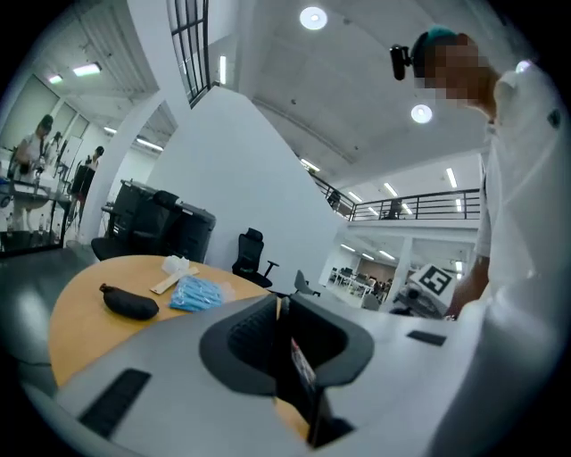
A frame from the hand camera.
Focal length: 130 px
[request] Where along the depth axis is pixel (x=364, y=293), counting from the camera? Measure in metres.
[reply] 5.472 metres
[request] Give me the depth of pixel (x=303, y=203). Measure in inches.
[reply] 106.0 inches
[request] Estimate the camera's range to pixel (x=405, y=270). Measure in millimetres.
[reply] 2424 millimetres
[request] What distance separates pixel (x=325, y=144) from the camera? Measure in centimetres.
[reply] 536.5 centimetres
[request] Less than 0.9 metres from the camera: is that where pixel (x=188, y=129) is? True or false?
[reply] false
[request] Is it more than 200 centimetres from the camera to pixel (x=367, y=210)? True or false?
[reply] true
